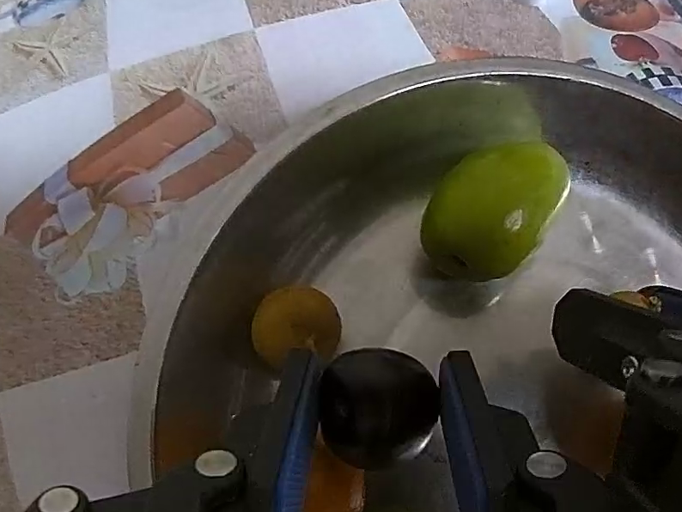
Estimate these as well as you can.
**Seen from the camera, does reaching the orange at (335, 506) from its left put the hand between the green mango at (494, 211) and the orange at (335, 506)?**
no

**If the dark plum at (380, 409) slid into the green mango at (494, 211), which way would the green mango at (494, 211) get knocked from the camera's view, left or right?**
right

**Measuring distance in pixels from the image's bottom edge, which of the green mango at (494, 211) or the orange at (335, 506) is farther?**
the green mango

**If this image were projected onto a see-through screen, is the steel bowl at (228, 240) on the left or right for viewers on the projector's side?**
left

